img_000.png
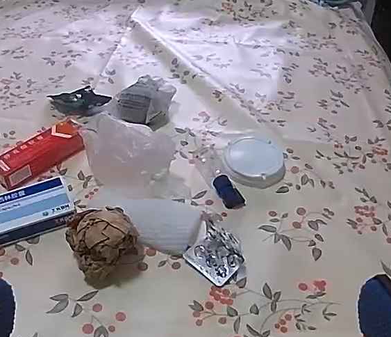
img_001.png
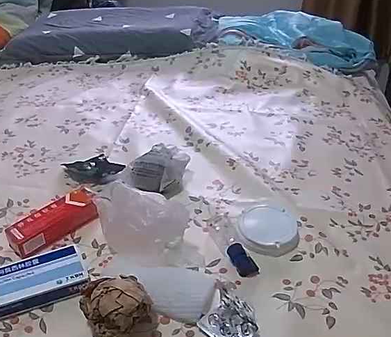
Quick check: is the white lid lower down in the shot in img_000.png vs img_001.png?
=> no
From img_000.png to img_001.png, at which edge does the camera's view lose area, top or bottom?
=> bottom
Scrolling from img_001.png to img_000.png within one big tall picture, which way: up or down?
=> down
